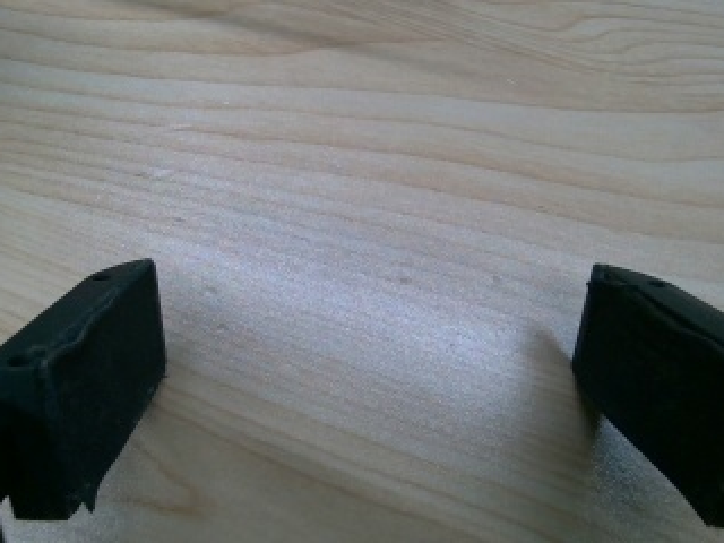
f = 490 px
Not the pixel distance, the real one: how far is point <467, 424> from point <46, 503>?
7 cm.
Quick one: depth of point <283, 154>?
12 cm.
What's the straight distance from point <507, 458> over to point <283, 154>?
8 cm.
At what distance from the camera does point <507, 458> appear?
9 cm.
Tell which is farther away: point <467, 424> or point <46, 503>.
Point <467, 424>.
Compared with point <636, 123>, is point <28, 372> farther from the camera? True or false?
False.
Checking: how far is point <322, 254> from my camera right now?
11 cm.
